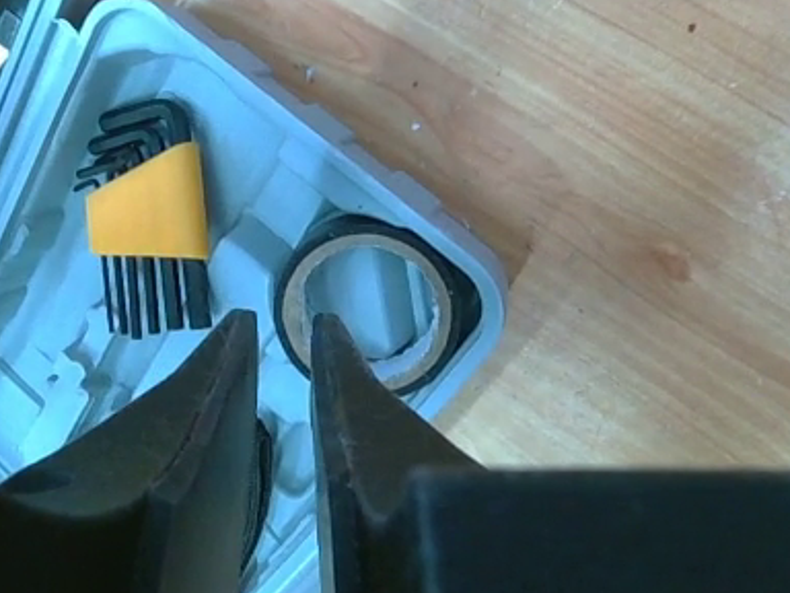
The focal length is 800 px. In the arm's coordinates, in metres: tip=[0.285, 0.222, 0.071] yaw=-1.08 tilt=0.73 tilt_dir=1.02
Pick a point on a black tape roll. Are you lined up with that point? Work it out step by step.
Black tape roll: pixel (457, 305)
Spot straight below the gripper: (365, 270)
Gap right in the picture: about 0.023 m
Gap up in the picture: about -0.004 m
Picture right, in the arm's axes = (cos(yaw), sin(yaw)) = (cos(-1.08), sin(-1.08)) = (0.471, -0.882)
Picture up, in the arm's axes = (-sin(yaw), cos(yaw)) = (0.882, 0.471)
Move = gap right * picture right + gap up * picture up = 0.023 * (0.471, -0.882) + (-0.004) * (0.882, 0.471) = (0.007, -0.022) m
Goal = tip + move = (0.285, 0.222) + (0.007, -0.022) = (0.292, 0.200) m
Distance to move = sqrt(0.007^2 + (-0.022)^2) = 0.023 m
Lined up (within 0.02 m)? 0.023 >= 0.02, so no
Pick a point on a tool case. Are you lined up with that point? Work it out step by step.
Tool case: pixel (46, 371)
Spot straight below the gripper: (365, 270)
Gap right in the picture: about -0.108 m
Gap up in the picture: about -0.049 m
Picture right, in the arm's axes = (cos(yaw), sin(yaw)) = (cos(-1.08), sin(-1.08)) = (0.471, -0.882)
Picture up, in the arm's axes = (-sin(yaw), cos(yaw)) = (0.882, 0.471)
Move = gap right * picture right + gap up * picture up = -0.108 * (0.471, -0.882) + (-0.049) * (0.882, 0.471) = (-0.094, 0.072) m
Goal = tip + move = (0.285, 0.222) + (-0.094, 0.072) = (0.191, 0.294) m
Distance to move = sqrt((-0.094)^2 + 0.072^2) = 0.118 m
Lined up (within 0.02 m)? 0.118 >= 0.02, so no
